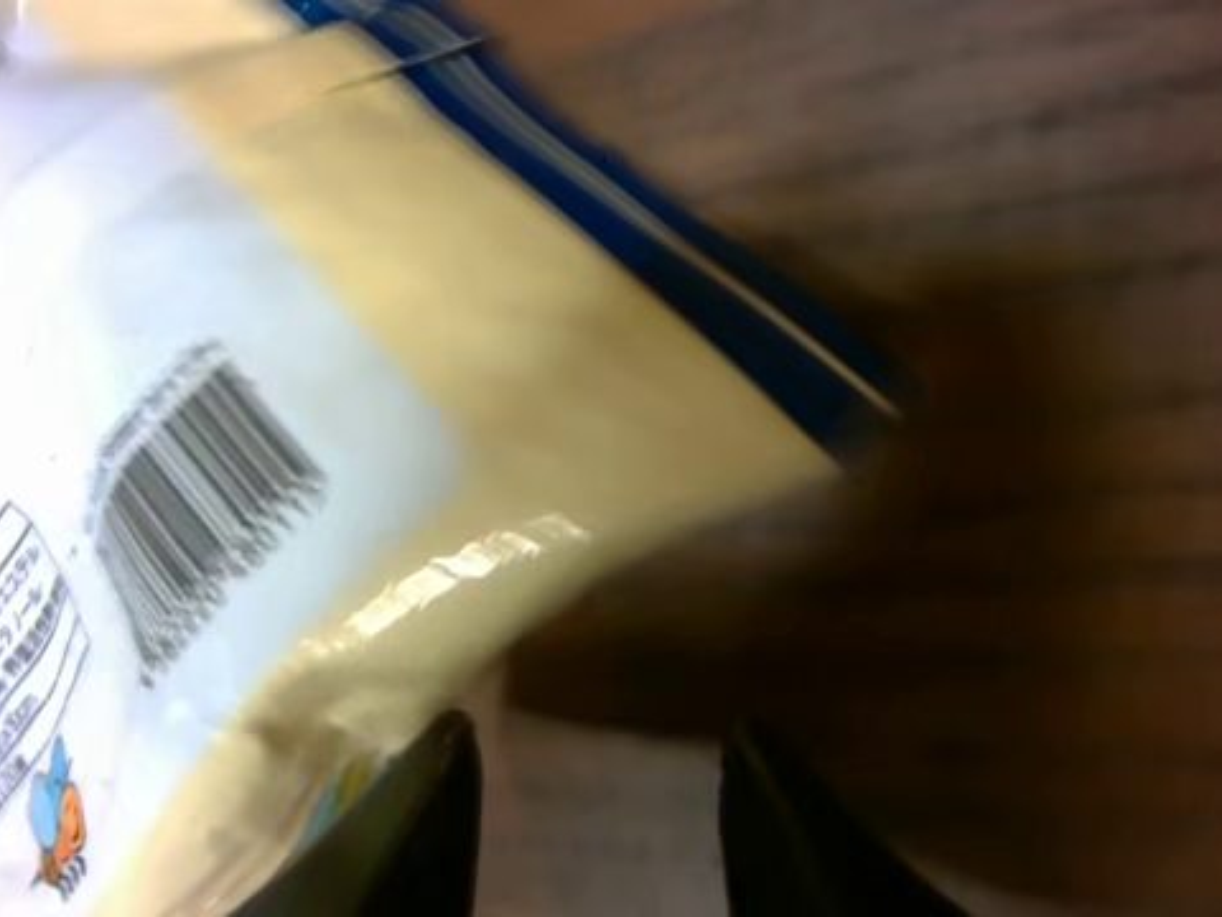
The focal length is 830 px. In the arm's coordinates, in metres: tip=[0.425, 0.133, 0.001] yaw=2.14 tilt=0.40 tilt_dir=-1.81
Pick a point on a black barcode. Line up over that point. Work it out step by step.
Black barcode: pixel (197, 497)
Spot straight below the gripper: (621, 712)
Offset right in the image ≈ -0.052 m
Offset up in the image ≈ 0.028 m
Image right, in the arm's axes = (cos(yaw), sin(yaw)) = (cos(2.14), sin(2.14)) = (-0.539, 0.842)
Image up, in the arm's axes = (-sin(yaw), cos(yaw)) = (-0.842, -0.539)
Move = offset right * image right + offset up * image up = -0.052 * (-0.539, 0.842) + 0.028 * (-0.842, -0.539) = (0.004, -0.059) m
New position = tip + move = (0.425, 0.133) + (0.004, -0.059) = (0.429, 0.074) m
Distance to move = sqrt(0.004^2 + (-0.059)^2) = 0.059 m
Lined up already (within 0.02 m)? 0.059 >= 0.02, so no
